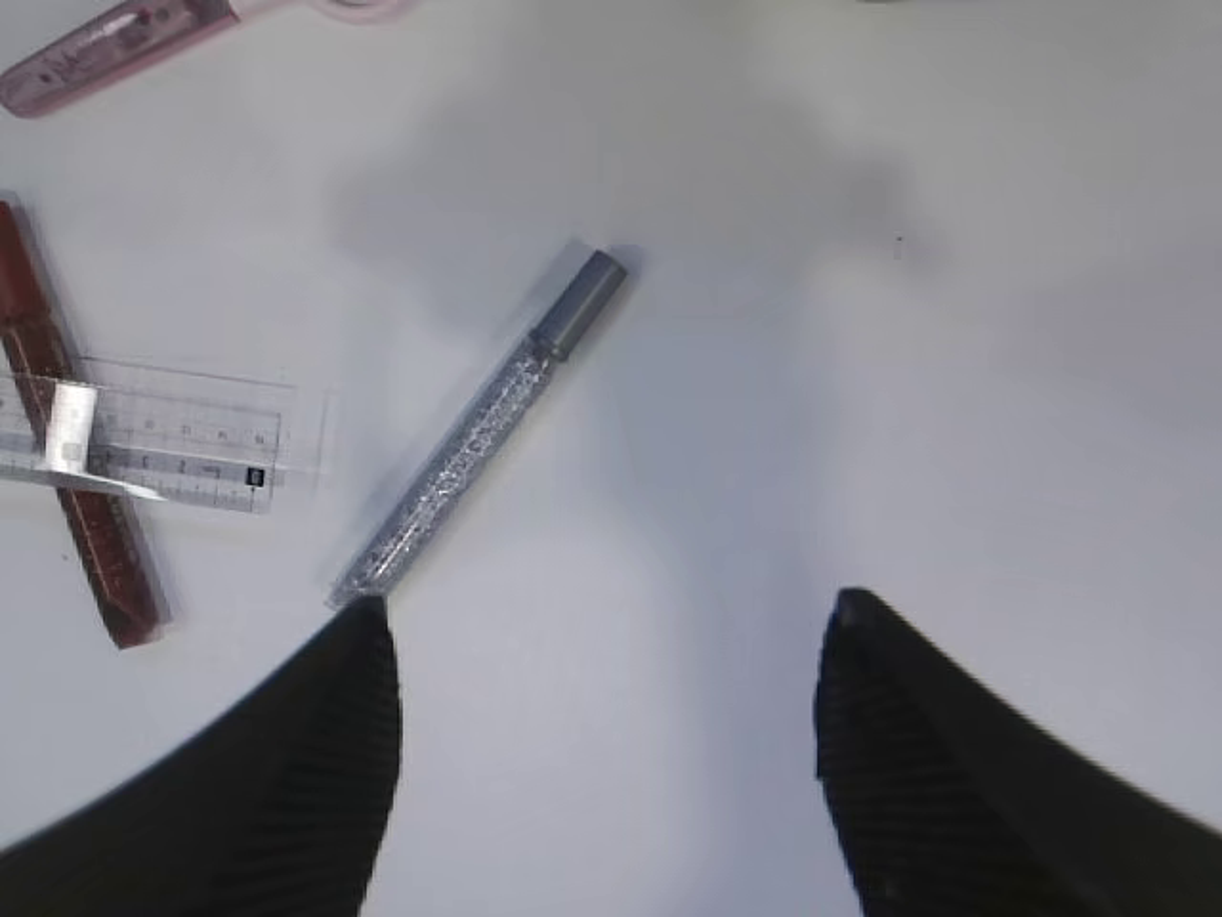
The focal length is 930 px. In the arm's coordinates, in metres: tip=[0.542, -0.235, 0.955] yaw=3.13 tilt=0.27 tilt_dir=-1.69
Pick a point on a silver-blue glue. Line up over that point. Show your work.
Silver-blue glue: at (480, 430)
Where the gripper would land: (579, 425)
Gap right in the image ~ -0.029 m
Gap up in the image ~ 0.000 m
Image right, in the arm's axes = (cos(yaw), sin(yaw)) = (cos(3.13), sin(3.13)) = (-1.000, 0.012)
Image up, in the arm's axes = (-sin(yaw), cos(yaw)) = (-0.012, -1.000)
Move = gap right * image right + gap up * image up = -0.029 * (-1.000, 0.012) + 0.000 * (-0.012, -1.000) = (0.029, 0.000) m
Target = tip + move = (0.542, -0.235) + (0.029, 0.000) = (0.571, -0.235) m
Distance to move = sqrt(0.029**2 + 0.000**2) = 0.029 m
Lined up to begin with (within 0.02 m)? 0.029 >= 0.02, so no
